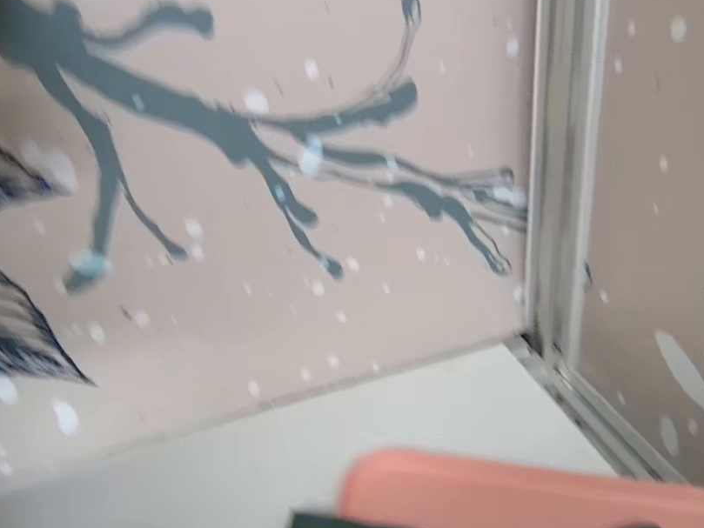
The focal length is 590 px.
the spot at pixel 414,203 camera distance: 564 mm
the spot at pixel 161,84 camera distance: 460 mm
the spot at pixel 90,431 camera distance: 536 mm
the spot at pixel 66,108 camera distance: 446 mm
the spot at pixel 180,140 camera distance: 481 mm
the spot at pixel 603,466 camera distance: 444 mm
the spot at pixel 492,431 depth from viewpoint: 477 mm
